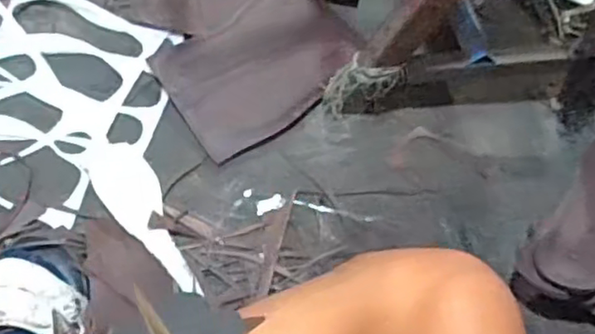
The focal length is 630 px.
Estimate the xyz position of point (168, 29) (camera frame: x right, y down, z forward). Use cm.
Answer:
(-17.6, -18.3, 82.8)

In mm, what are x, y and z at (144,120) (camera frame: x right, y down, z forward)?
(-190, -57, 756)

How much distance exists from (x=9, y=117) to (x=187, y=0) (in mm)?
285

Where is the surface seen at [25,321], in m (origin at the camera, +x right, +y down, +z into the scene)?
(-0.237, 0.135, 0.519)

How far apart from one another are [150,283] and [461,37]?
0.472 meters

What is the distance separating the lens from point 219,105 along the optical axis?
2.572 ft

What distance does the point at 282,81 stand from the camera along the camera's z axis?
32.14 inches

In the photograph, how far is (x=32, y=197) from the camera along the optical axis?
67.9 cm

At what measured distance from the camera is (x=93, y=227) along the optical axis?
0.664m

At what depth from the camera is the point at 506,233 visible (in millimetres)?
772

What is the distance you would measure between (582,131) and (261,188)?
1.393 feet

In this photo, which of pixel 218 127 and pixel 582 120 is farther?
pixel 582 120

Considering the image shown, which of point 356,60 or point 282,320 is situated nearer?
point 282,320

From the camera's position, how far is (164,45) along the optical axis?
81.2 centimetres

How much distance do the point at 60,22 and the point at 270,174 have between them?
355mm

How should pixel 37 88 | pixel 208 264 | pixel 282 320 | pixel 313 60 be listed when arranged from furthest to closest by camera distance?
1. pixel 313 60
2. pixel 37 88
3. pixel 208 264
4. pixel 282 320

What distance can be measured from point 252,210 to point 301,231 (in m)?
0.061

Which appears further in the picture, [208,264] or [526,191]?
[526,191]

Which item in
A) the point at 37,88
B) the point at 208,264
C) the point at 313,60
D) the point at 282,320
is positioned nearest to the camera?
the point at 282,320

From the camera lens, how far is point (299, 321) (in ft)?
1.456

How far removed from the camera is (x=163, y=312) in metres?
0.580

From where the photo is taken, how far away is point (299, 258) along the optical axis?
0.694m

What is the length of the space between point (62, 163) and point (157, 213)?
134 mm
